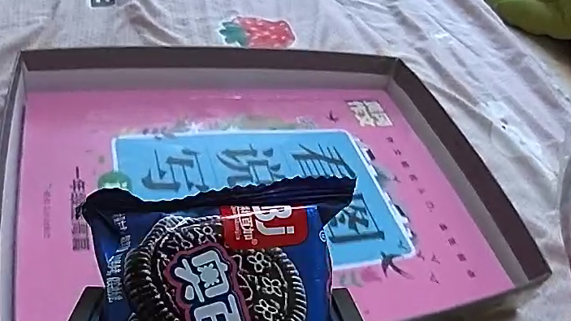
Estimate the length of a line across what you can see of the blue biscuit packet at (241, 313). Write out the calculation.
Actual size ≈ 5.0 cm
Endpoints: (102, 318), (328, 311)
Apparent size = √((328 − 102)² + (318 − 311)²) = 226 px
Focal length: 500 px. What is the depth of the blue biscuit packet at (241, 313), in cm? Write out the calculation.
Depth = focal length × actual size ÷ apparent size = 500 × 5.0 ÷ 226 = 11.1 cm
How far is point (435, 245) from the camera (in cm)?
29.3
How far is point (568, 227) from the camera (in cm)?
15.9
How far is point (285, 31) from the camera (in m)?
0.46
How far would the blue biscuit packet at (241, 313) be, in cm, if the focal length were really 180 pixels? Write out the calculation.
Depth = focal length × actual size ÷ apparent size = 180 × 5.0 ÷ 226 = 4.0 cm
